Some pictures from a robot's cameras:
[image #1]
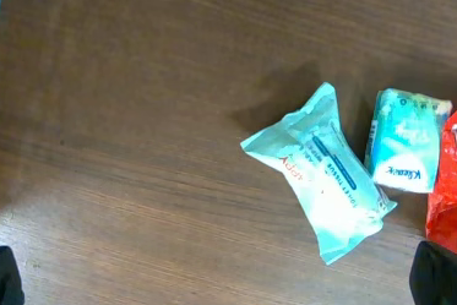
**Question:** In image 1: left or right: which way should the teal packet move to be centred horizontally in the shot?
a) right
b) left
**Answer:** b) left

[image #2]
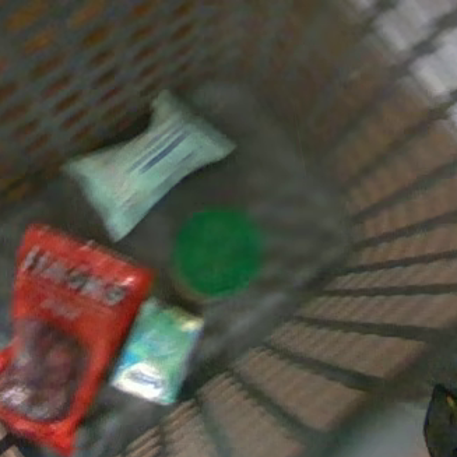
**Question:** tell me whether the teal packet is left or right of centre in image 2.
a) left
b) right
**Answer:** a) left

